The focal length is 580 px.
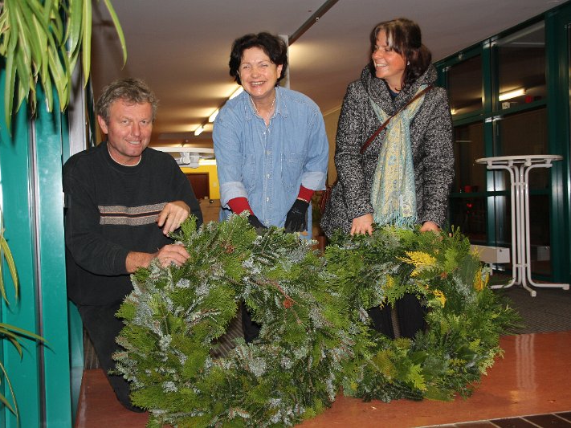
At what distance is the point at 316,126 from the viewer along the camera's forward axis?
2.68 meters

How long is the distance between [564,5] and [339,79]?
4336 millimetres

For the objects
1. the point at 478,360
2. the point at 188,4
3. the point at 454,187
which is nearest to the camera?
the point at 478,360

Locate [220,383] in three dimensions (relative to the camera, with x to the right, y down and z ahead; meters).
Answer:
(-0.22, 0.58, 1.97)

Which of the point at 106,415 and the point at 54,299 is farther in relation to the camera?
the point at 106,415

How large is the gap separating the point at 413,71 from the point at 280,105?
0.60 m

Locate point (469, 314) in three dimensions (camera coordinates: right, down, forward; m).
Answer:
(0.72, 0.39, 2.26)

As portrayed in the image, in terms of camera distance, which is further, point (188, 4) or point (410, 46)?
point (188, 4)

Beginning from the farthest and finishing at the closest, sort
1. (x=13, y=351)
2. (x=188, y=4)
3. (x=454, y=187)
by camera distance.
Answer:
(x=454, y=187) > (x=188, y=4) > (x=13, y=351)

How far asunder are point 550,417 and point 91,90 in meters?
3.21

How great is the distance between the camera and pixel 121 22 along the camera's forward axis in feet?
21.5

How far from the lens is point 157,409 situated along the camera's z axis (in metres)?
1.93

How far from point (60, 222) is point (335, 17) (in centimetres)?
537

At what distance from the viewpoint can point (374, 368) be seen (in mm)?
2298

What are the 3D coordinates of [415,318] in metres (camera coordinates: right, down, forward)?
(0.57, 0.46, 2.54)

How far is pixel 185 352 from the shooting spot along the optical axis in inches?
76.0

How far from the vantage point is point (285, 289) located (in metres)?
2.10

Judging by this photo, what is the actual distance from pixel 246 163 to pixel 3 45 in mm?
1509

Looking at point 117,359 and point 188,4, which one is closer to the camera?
point 117,359

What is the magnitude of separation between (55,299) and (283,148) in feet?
3.80

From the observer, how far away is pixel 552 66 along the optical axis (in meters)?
6.32

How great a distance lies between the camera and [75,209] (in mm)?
2254

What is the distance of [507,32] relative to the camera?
7.14 meters
